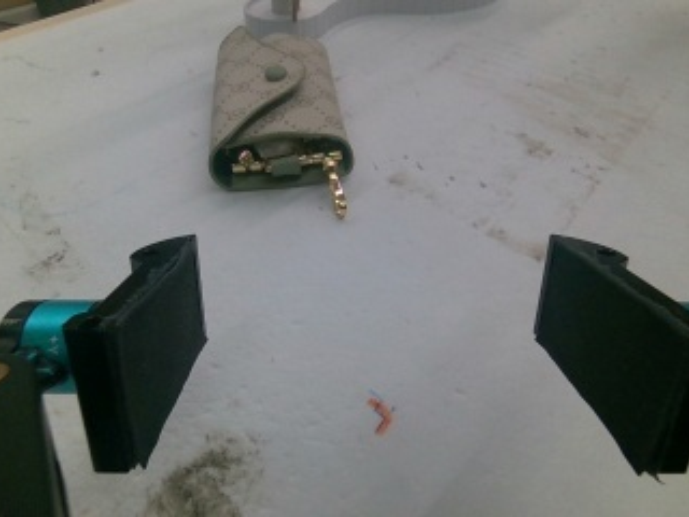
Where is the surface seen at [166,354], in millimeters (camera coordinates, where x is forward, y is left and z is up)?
(84, 32, -17)

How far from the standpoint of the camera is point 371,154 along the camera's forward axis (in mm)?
228

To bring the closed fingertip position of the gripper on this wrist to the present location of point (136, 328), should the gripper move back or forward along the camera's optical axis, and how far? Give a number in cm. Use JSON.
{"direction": "back", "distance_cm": 4.1}

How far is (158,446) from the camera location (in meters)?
0.132

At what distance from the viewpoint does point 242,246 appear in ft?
0.608

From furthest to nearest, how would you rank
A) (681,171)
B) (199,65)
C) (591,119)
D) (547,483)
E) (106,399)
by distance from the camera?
(199,65)
(591,119)
(681,171)
(547,483)
(106,399)

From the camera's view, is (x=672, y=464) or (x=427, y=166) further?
(x=427, y=166)

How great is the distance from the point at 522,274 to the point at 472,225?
30mm

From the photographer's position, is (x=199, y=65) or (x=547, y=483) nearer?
(x=547, y=483)

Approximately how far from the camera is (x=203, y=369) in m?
0.149

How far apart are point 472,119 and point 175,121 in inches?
6.24

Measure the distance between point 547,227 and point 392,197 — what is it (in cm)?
6.6

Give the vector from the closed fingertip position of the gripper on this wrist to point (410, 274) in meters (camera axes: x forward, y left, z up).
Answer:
(0.064, -0.019, 0.001)

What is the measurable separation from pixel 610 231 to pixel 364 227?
0.101 m

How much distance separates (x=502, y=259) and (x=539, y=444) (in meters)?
0.072

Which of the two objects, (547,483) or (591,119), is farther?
(591,119)

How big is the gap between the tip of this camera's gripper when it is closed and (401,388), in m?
0.048

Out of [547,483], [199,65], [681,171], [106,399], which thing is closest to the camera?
[106,399]

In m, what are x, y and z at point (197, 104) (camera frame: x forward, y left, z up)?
(0.258, 0.083, 0.086)

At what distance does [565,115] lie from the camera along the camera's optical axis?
25.7 cm

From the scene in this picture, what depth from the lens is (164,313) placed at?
0.083m

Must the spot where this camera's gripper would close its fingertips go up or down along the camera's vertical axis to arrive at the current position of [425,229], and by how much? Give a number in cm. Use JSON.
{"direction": "up", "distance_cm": 1.9}

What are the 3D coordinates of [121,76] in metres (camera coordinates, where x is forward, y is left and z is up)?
(0.279, 0.136, 0.111)

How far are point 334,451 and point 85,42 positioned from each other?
32.3cm

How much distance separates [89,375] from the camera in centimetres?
6.7

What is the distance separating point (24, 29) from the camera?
327 millimetres

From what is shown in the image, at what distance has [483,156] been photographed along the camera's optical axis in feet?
0.751
